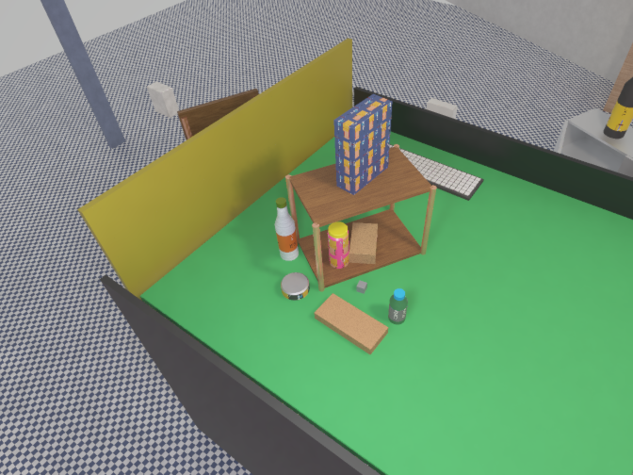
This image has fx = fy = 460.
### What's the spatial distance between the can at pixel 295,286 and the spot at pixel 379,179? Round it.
0.4 meters

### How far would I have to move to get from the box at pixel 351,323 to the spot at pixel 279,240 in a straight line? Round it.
0.3 meters

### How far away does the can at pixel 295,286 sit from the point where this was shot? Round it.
1.4 meters

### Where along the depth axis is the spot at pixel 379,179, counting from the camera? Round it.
1.3 meters

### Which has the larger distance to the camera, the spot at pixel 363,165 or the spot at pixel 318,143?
The spot at pixel 318,143

